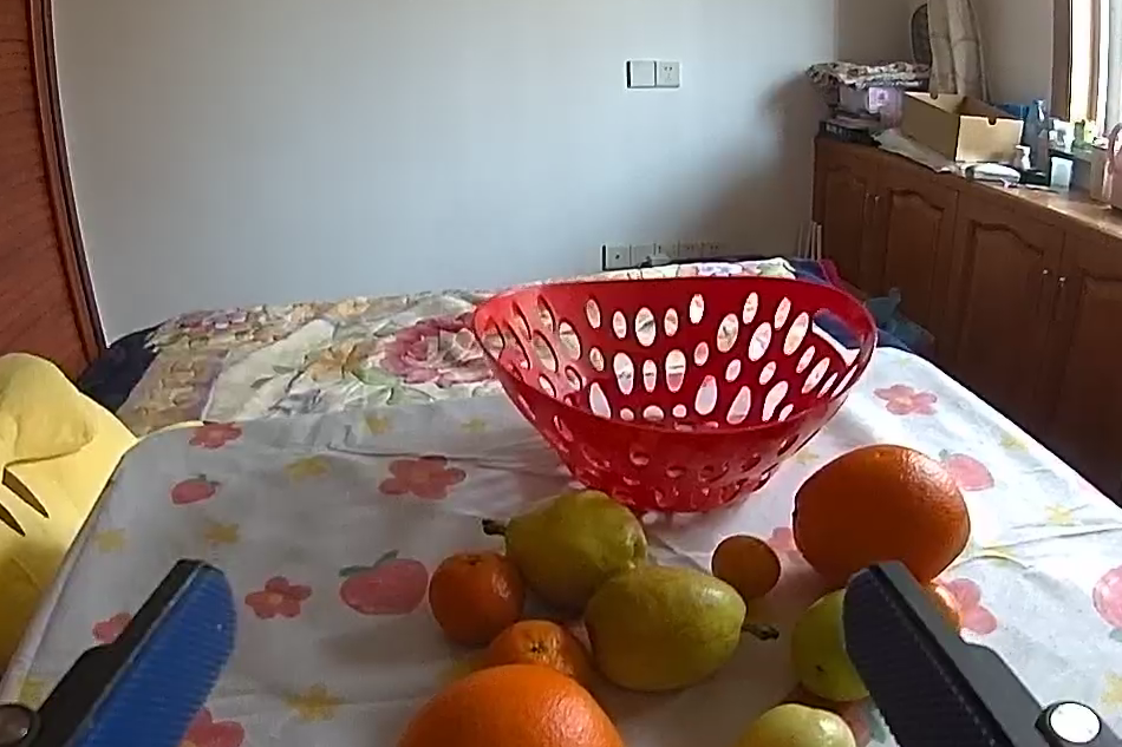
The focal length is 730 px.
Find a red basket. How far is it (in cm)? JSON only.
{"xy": [669, 393], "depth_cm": 53.1}
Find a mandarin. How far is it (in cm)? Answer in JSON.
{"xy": [879, 500], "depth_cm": 31.3}
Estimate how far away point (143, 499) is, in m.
0.439
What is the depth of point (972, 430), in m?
0.483
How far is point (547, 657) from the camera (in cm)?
27.6
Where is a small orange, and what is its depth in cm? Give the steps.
Pixel: (478, 590)
Edge pixels: (438, 622), (513, 564)
Span in pixels = √((513 − 438)² + (622 − 564)²) = 95 px
Actual span ≈ 4.5 cm
Depth = focal length × actual span ÷ span in pixels = 730 × 4.5 ÷ 95 = 34.6 cm
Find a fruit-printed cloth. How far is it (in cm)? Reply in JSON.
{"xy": [341, 564], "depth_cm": 38.8}
